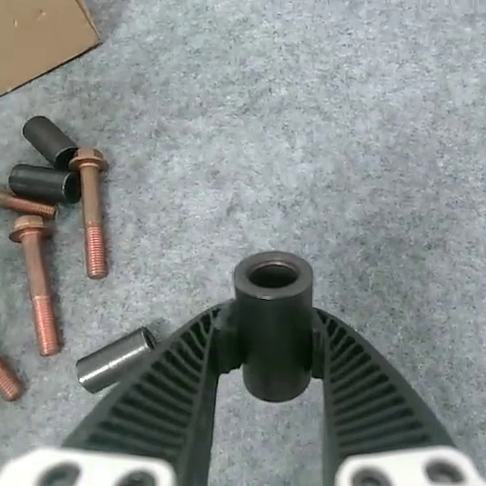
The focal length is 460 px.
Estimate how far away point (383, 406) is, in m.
0.09
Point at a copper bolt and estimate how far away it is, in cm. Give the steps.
Pixel: (31, 229)
Endpoints: (28, 215), (39, 351)
Size in pixels = √((39 - 28)² + (351 - 215)²) = 136 px
True size ≈ 7.1 cm
Distance from the camera = focal length · true size / size in pixels = 460 · 7.1 / 136 = 24.0 cm
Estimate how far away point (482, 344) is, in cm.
22.2
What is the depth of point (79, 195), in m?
0.26
